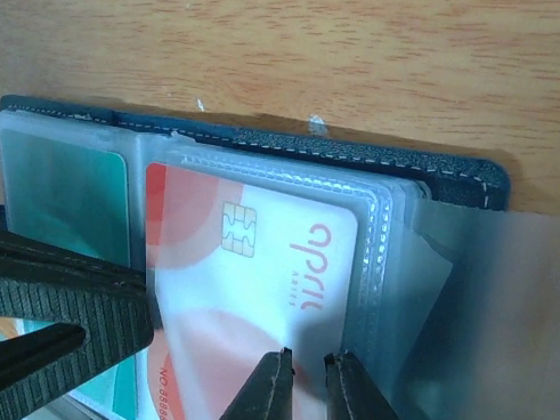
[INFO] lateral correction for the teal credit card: Left
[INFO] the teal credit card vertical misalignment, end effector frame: 23 mm up
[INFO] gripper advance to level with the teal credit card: 47 mm
